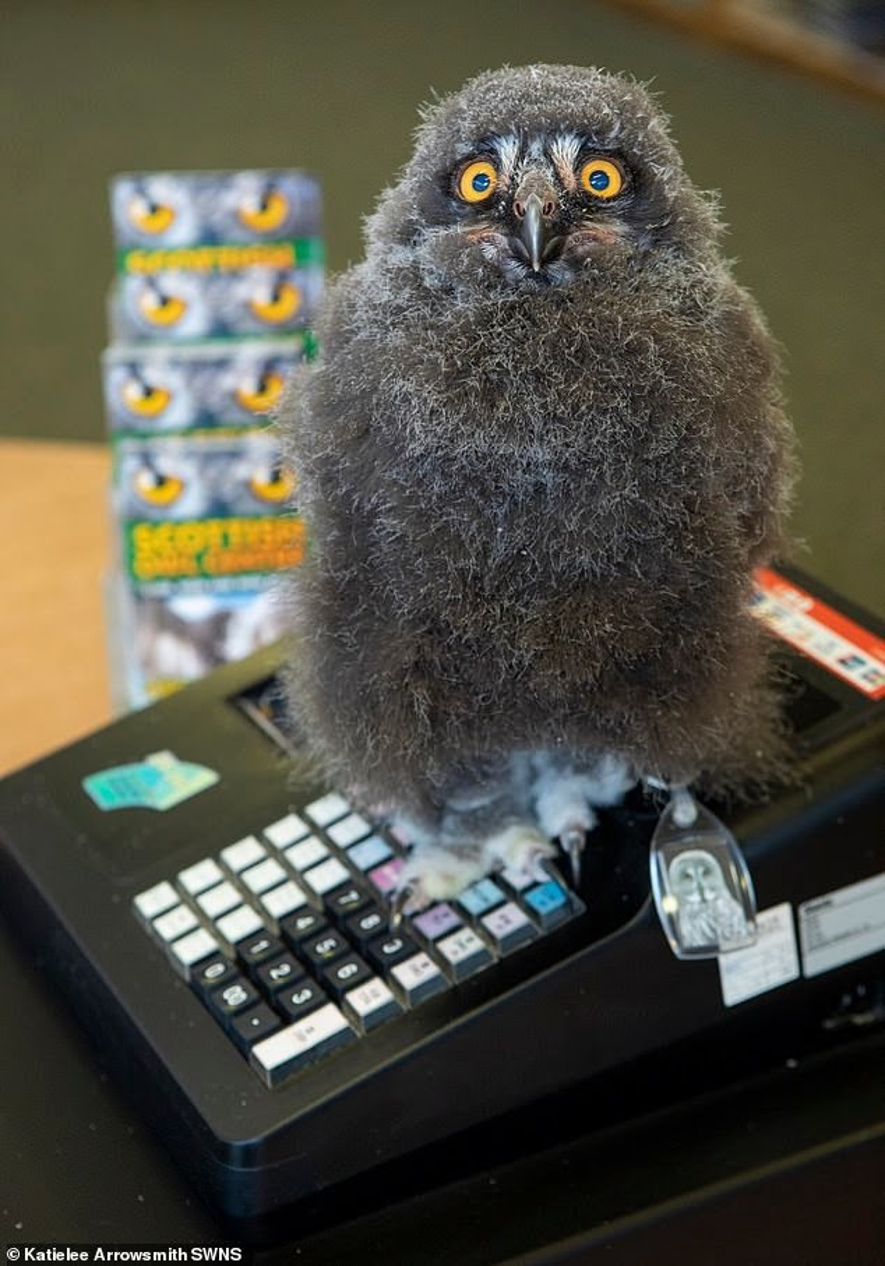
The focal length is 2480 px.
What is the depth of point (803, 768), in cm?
87.9
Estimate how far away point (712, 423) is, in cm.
80.1
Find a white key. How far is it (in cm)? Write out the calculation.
Location: (300, 1044)
Endpoints: (254, 1068), (345, 1019)
Size in pixels = √((345 − 254)² + (1068 − 1019)²) = 103 px
True size ≈ 3.4 cm
Distance from the camera = focal length × true size / size in pixels = 2480 × 3.4 / 103 = 81.9 cm
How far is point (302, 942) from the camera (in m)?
0.86
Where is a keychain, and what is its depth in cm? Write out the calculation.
Location: (700, 881)
Endpoints: (674, 786), (719, 954)
Size in pixels = √((719 − 674)² + (954 − 786)²) = 174 px
True size ≈ 6.0 cm
Distance from the camera = focal length × true size / size in pixels = 2480 × 6.0 / 174 = 85.5 cm
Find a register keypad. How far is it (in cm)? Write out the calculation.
Location: (330, 934)
Endpoints: (158, 942), (581, 909)
Size in pixels = √((581 − 158)² + (942 − 909)²) = 424 px
True size ≈ 14.8 cm
Distance from the camera = focal length × true size / size in pixels = 2480 × 14.8 / 424 = 86.6 cm
